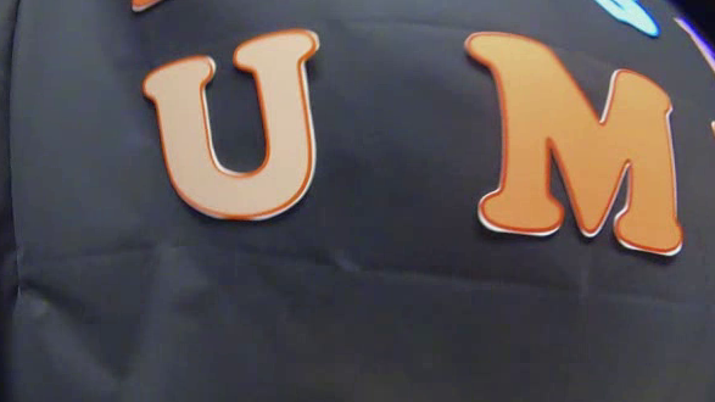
- What depth does the camera see the spot at (3, 118) at in centimetres?
- 50.1 cm.
- Guess how far the spot at (38, 325) is from the lens. I need it in centimetres.
- 49.9 cm.
- How much distance separates the camera from the spot at (96, 216) in centimetres?
- 54.2 cm.
